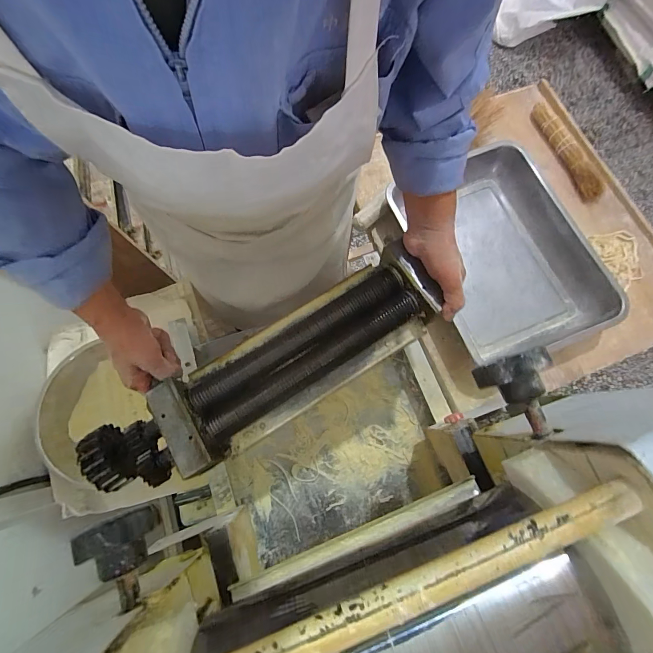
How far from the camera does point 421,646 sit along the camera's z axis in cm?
20.7

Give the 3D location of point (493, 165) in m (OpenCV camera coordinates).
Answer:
(0.341, -0.328, 0.694)

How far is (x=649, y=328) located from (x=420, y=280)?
514 millimetres

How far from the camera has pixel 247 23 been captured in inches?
6.34

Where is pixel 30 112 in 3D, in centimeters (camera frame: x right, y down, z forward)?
(-18.0, -13.0, 20.3)

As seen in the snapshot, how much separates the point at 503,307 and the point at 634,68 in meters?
1.692

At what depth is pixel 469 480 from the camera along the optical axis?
365 mm

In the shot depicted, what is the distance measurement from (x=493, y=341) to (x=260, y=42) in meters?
0.594

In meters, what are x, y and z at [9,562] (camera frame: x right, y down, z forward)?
(-0.466, 0.347, 0.498)

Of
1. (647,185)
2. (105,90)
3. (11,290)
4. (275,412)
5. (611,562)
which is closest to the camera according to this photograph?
(105,90)

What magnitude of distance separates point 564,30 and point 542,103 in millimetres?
1380

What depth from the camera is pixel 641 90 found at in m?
1.454

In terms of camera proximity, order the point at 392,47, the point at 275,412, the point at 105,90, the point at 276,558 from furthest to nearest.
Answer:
the point at 276,558, the point at 275,412, the point at 392,47, the point at 105,90

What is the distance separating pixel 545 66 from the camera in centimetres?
163.1

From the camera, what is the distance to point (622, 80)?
1.512 metres

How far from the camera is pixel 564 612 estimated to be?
8.20 inches

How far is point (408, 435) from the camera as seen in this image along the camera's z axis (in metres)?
0.639

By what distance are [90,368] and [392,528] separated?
63.1cm

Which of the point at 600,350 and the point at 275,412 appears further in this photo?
the point at 600,350

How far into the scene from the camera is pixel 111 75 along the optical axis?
0.536ft

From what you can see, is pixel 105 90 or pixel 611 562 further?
pixel 611 562

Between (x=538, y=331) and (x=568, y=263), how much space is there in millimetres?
142

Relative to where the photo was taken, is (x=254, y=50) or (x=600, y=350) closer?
(x=254, y=50)
